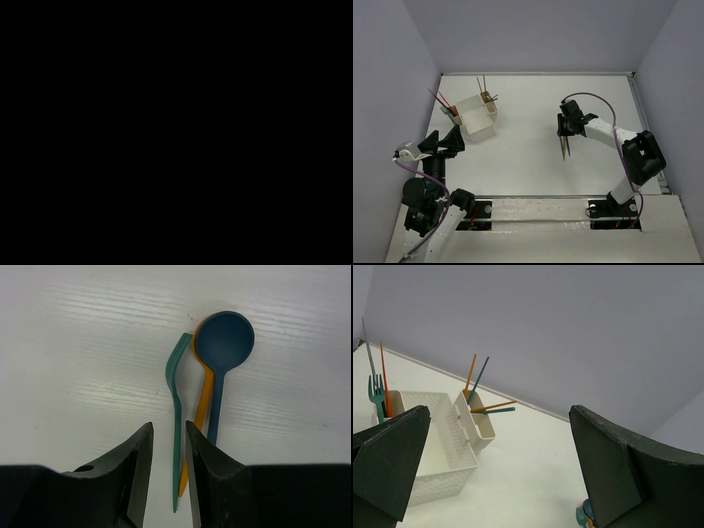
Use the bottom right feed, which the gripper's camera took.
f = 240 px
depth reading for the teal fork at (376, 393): 14.1 inches.
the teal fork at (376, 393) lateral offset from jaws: Left 7.5 inches.
